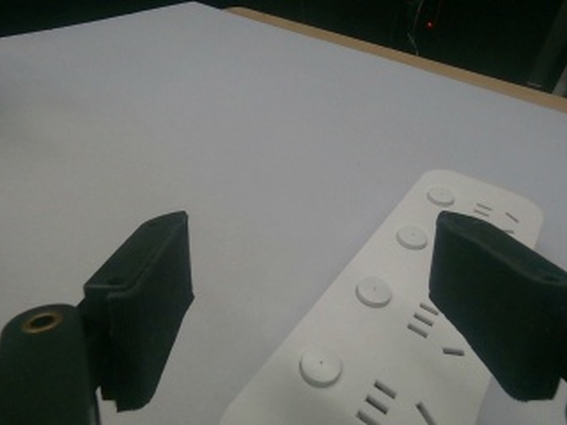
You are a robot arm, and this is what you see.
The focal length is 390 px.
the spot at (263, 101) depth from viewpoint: 0.375 metres
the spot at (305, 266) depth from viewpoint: 0.214 metres
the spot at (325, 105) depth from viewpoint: 0.376 metres
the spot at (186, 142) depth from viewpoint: 0.309 metres
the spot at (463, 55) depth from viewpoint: 1.868 metres
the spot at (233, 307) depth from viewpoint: 0.191 metres
